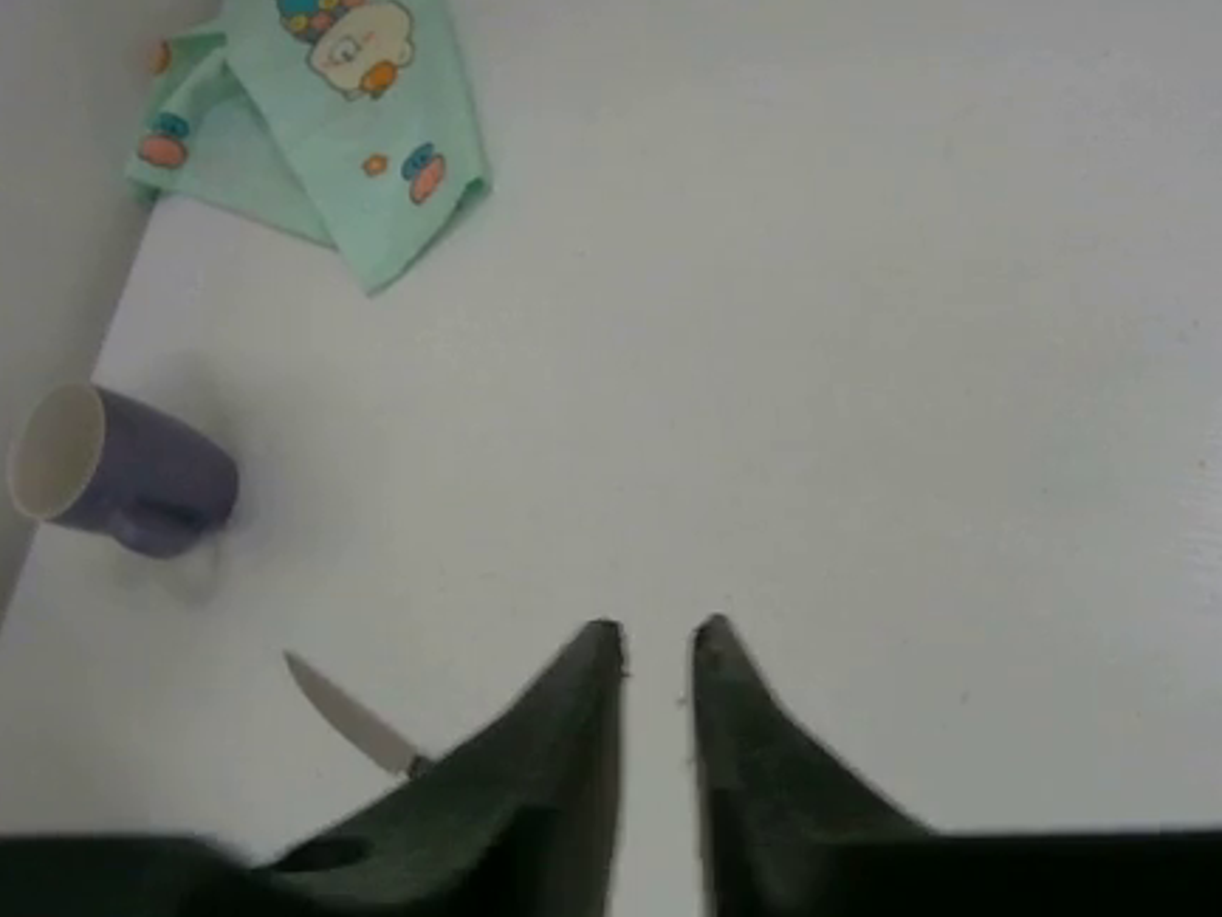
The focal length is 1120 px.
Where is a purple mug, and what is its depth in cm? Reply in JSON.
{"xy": [105, 464], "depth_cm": 58.7}
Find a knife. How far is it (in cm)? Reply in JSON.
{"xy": [357, 723], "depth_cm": 58.8}
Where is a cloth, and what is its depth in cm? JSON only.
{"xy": [311, 111], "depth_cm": 74.9}
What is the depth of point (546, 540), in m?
0.564
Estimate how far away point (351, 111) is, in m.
0.728
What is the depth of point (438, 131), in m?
0.683
